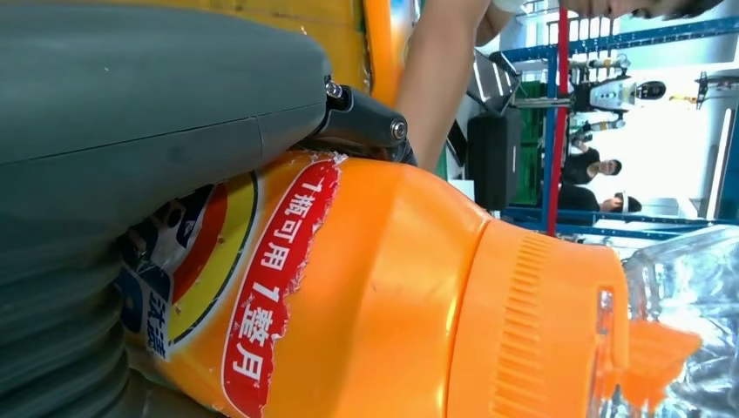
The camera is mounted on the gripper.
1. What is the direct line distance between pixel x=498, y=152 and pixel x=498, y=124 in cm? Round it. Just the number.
7
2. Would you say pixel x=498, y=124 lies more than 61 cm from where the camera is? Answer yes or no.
Yes
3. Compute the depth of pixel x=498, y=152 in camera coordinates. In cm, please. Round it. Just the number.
97
